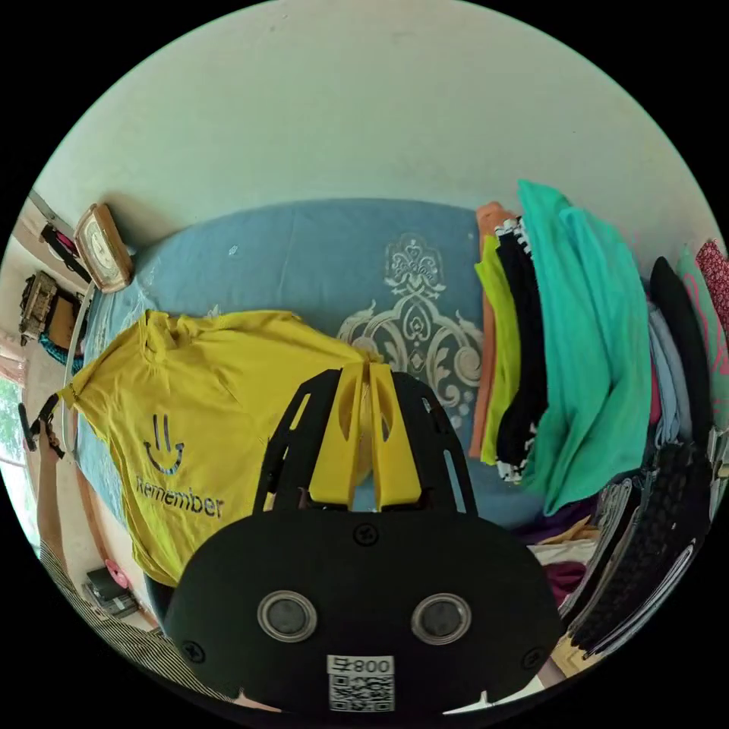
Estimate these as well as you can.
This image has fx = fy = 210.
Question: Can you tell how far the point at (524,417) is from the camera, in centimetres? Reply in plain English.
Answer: The estimated depth of the point at (524,417) from the camera is 19.1 cm.

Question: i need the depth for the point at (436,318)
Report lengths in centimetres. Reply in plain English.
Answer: The point at (436,318) appears at a camera distance of 33.2 cm.

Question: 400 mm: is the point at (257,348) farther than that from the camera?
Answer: no

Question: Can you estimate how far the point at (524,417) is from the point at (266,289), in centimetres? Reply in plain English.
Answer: distance from the point at (266,289) to the point at (524,417) is roughly 44.9 cm

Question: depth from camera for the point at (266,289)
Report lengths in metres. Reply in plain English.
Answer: The depth of the point at (266,289) is 0.361 m.

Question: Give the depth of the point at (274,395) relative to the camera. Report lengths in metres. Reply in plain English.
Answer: The depth of the point at (274,395) is 0.323 m.

